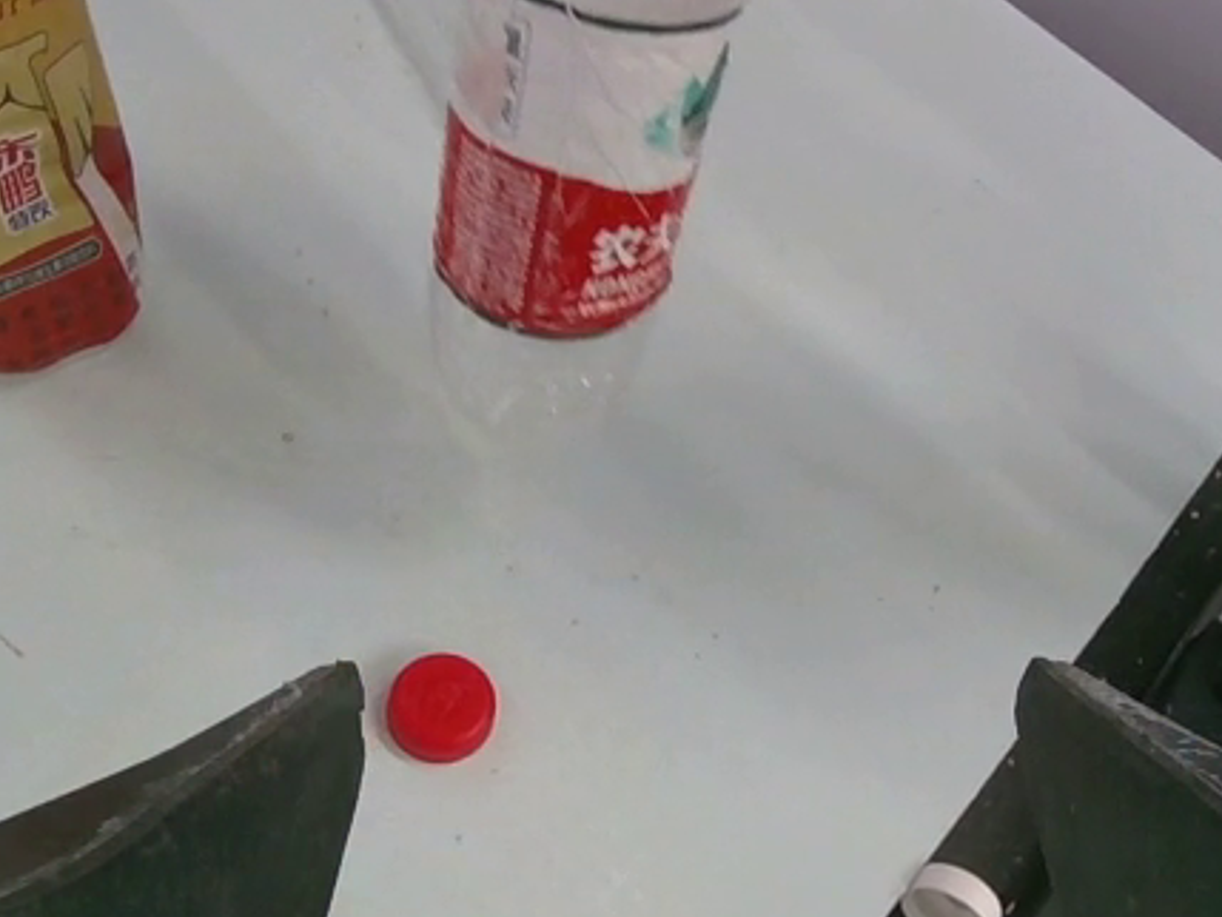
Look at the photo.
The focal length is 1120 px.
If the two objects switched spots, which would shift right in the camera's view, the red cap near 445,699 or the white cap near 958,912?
The red cap
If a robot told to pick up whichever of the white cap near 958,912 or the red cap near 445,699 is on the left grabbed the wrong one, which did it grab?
The white cap
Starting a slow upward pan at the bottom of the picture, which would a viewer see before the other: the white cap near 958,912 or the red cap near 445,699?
The white cap
